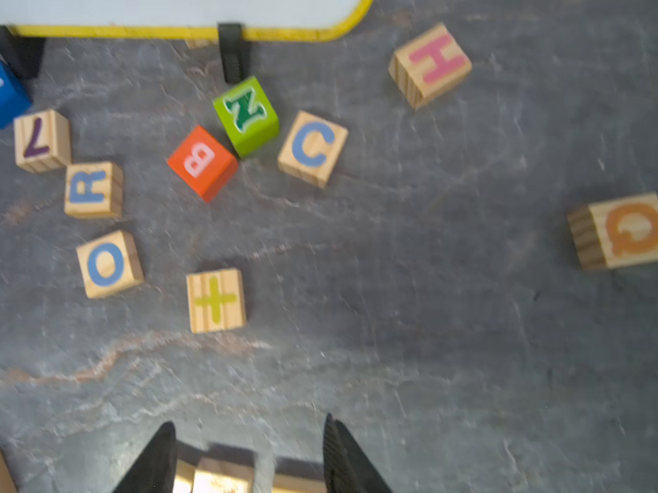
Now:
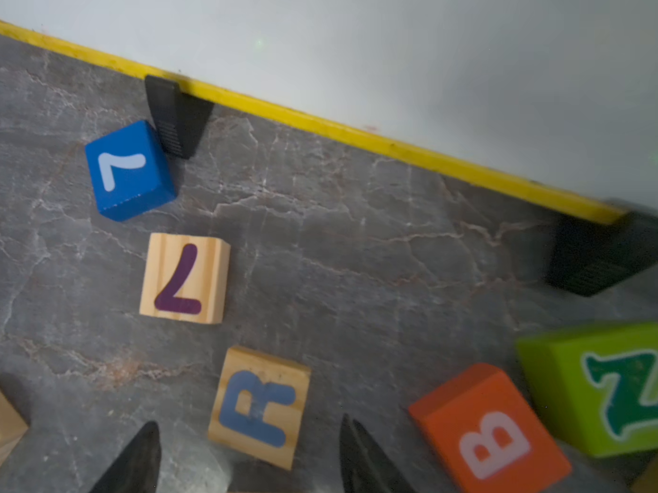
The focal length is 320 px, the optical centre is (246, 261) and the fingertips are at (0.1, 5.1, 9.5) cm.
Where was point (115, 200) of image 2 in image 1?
out of view
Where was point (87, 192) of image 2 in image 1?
out of view
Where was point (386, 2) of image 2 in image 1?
out of view
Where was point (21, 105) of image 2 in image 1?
out of view
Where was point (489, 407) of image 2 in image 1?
[194, 141]
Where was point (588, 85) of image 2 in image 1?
out of view
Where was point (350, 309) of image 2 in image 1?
[139, 132]
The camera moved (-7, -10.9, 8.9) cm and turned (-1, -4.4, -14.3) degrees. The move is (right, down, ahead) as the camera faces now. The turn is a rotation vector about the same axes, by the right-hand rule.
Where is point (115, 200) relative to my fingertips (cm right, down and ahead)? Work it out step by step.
Same point in image 1: out of view, so can't triangulate
Depth by eye ≈ 12.7 cm
Right of the camera = (x - centre x) × depth / focal length = (115 - 246) × 12.7 / 320 = -5.2 cm
Down from the camera = (y - centre y) × depth / focal length = (200 - 261) × 12.7 / 320 = -2.4 cm
From the fingertips = (right, down, depth) - fingertips = (-5.2, -2.4, 12.7) - (0.1, 5.1, 9.5) = (-5.3, -7.5, 3.2) cm
Would the fingertips close on that exact spot? no
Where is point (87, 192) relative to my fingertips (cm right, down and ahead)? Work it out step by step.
Same point in image 1: out of view, so can't triangulate
Depth by eye ≈ 14.6 cm
Right of the camera ≈ -7.3 cm
Down from the camera ≈ -3.0 cm
From the fingertips = (right, down, depth) - fingertips = (-7.3, -3.0, 14.6) - (0.1, 5.1, 9.5) = (-7.4, -8.1, 5.1) cm
Would the fingertips close on that exact spot? no
